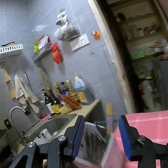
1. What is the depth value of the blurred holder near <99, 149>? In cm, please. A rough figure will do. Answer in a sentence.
The z-distance from the camera to the blurred holder near <99, 149> is 23 centimetres.
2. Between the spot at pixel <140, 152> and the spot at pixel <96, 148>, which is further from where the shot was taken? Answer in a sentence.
Comparing the spot at pixel <140, 152> and the spot at pixel <96, 148>, the more distant object is the spot at pixel <96, 148>.
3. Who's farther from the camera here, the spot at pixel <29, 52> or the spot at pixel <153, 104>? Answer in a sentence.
Out of the spot at pixel <29, 52> and the spot at pixel <153, 104>, the one further from the camera is the spot at pixel <153, 104>.
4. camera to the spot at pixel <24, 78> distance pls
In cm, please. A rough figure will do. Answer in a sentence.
Looking through the camera, the spot at pixel <24, 78> is about 92 centimetres away.
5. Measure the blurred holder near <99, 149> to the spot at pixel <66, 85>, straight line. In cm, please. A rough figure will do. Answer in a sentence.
The spot at pixel <66, 85> lies at a distance from the blurred holder near <99, 149> of about 83 centimetres.
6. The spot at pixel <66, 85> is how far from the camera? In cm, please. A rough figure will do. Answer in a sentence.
The scene depth at the spot at pixel <66, 85> is 101 centimetres.
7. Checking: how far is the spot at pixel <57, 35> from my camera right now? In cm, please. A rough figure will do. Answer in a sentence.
The spot at pixel <57, 35> is at a depth of 79 centimetres.
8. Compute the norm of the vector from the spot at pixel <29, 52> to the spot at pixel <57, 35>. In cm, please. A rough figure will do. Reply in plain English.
Straight-line distance, the spot at pixel <29, 52> to the spot at pixel <57, 35>: 43 centimetres.
